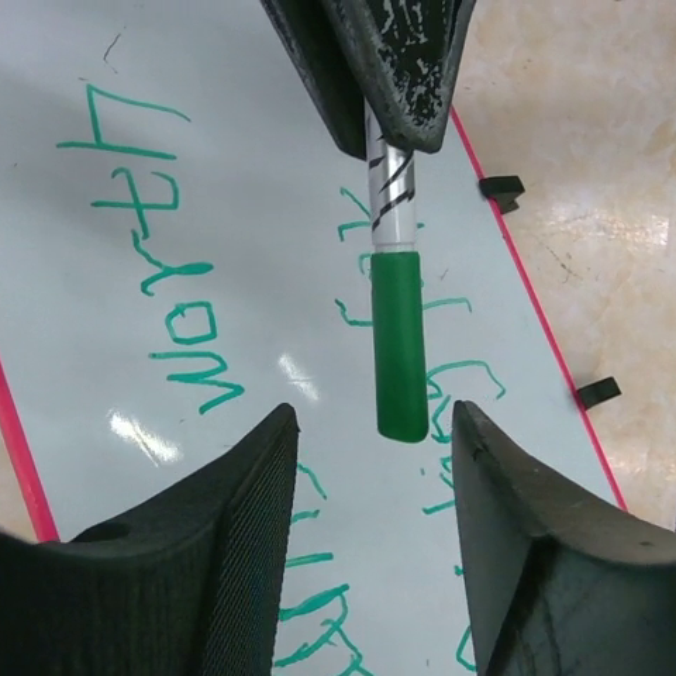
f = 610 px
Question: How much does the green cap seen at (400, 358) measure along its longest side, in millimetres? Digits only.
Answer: 41

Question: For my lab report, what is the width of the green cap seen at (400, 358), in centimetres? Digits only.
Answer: 1.1

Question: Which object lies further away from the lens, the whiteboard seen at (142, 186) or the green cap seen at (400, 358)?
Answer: whiteboard

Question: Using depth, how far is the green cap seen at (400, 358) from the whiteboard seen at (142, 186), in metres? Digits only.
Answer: 0.182

